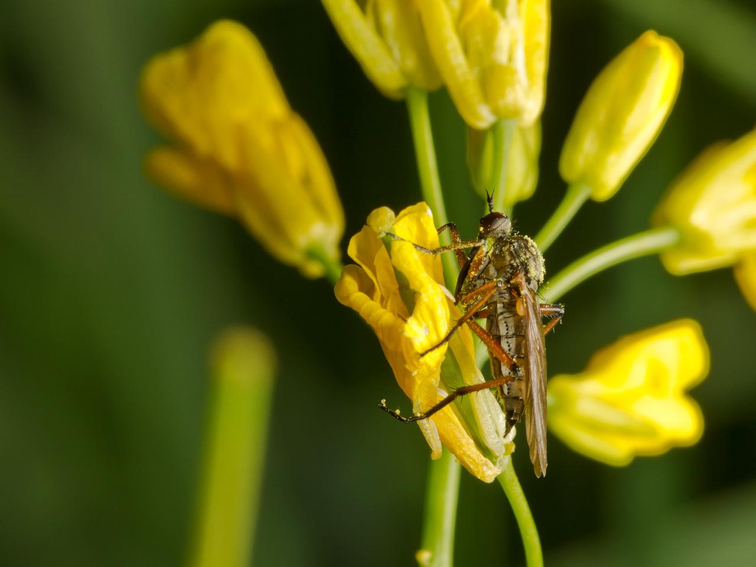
[INFO] the yellow flower at (421,327) depth (from camera) (mm): 57
[INFO] the fly on flower at (507,323) z-depth (mm): 67
[INFO] the spot at (227,80)/the spot at (42,342) farther from lens: spot at (42,342)
[INFO] the spot at (697,228) distance from viewpoint (mm): 68
[INFO] range to the spot at (733,159) (mm): 68
